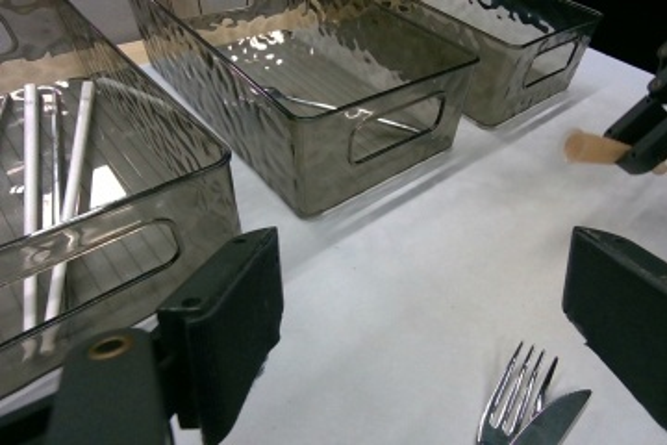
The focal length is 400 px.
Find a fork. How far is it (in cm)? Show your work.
Location: (501, 421)
Endpoints: (495, 389), (538, 411)
Span in the image = sqrt((538 - 495)**2 + (411 - 389)**2) = 48 px
True span ~ 2.2 cm
Distance = focal length * true span / span in the image = 400 * 2.2 / 48 = 18.3 cm
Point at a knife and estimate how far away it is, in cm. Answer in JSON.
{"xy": [543, 427], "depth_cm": 18.6}
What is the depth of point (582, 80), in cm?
45.7
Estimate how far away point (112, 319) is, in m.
0.18
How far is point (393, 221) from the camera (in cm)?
27.0
